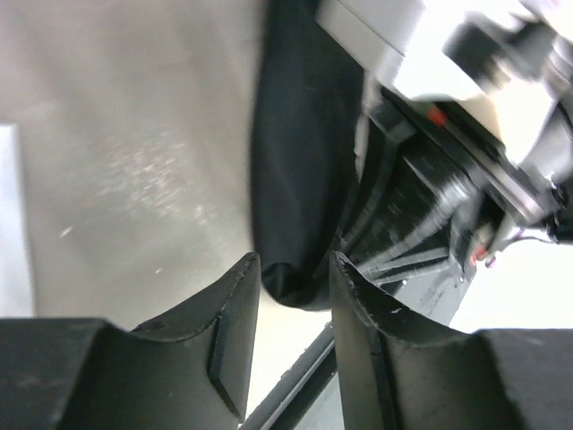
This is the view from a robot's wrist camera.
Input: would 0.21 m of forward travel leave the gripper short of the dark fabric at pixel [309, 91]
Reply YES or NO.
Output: NO.
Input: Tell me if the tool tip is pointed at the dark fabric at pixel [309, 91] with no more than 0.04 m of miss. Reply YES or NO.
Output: YES.
